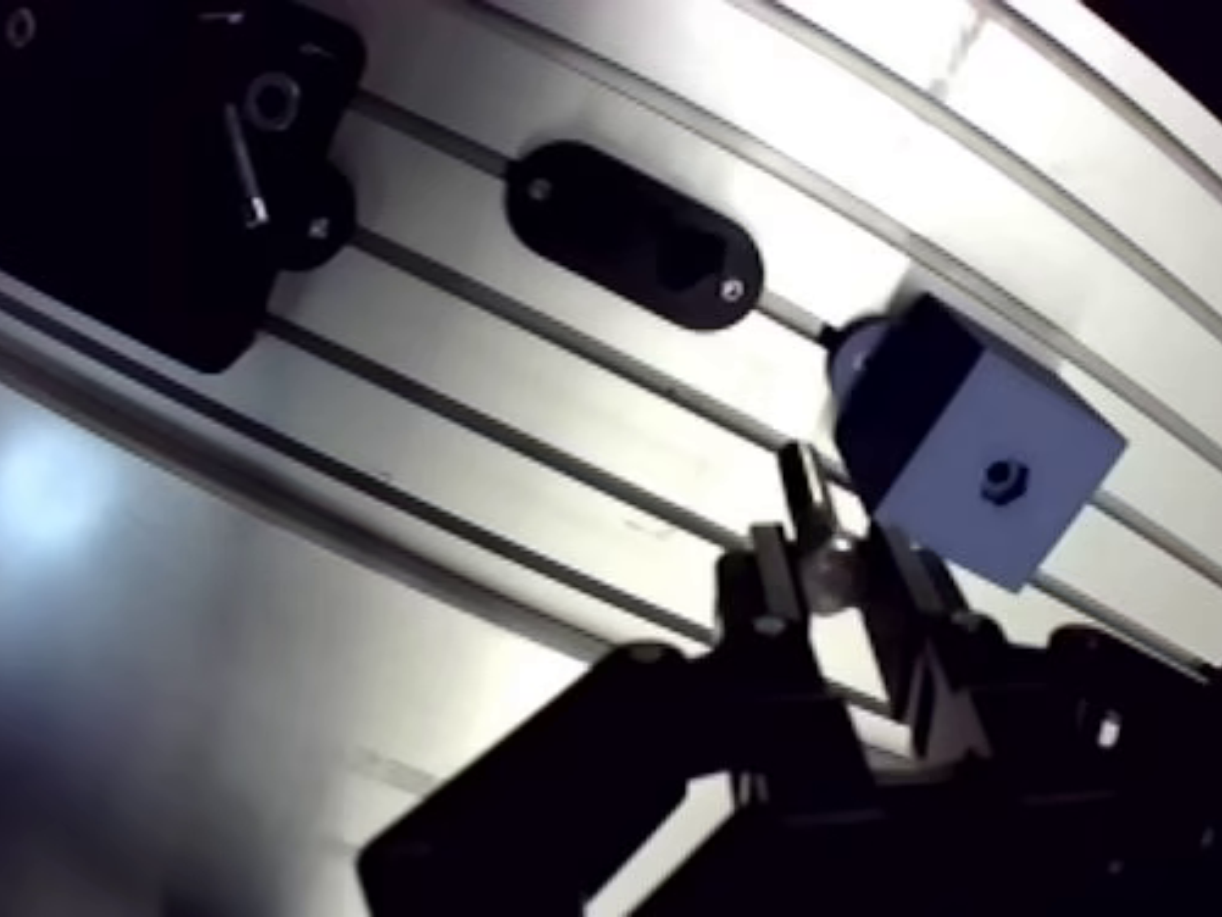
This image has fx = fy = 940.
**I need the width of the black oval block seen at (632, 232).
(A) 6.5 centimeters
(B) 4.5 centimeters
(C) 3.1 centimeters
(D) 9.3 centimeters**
(B) 4.5 centimeters

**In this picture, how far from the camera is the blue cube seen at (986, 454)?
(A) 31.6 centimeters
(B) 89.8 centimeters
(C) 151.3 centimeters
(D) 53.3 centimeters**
(A) 31.6 centimeters

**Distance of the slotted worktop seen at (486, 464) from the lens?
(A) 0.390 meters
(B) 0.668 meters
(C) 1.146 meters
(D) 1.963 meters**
(A) 0.390 meters

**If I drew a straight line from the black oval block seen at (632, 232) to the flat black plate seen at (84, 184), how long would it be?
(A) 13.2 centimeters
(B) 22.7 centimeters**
(B) 22.7 centimeters

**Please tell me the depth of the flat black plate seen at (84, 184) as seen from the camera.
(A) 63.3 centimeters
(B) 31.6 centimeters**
(B) 31.6 centimeters

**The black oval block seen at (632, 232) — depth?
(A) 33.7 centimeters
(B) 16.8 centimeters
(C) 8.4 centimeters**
(A) 33.7 centimeters

